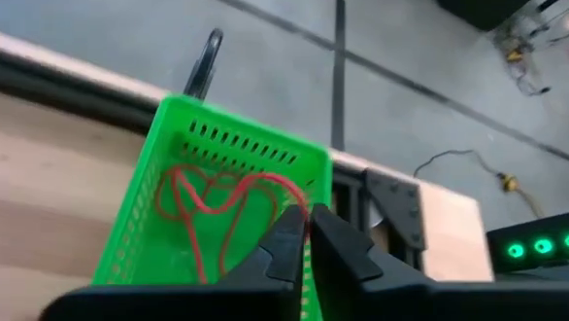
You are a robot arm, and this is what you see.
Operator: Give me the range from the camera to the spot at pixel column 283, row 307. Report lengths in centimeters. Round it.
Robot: 3
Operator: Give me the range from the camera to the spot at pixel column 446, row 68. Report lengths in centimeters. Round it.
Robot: 226
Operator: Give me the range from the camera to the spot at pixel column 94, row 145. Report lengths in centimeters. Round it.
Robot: 21
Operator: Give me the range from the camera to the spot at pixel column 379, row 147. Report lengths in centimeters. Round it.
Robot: 162
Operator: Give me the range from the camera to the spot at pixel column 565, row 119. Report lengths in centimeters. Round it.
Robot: 278
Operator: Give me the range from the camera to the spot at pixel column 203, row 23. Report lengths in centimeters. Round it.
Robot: 146
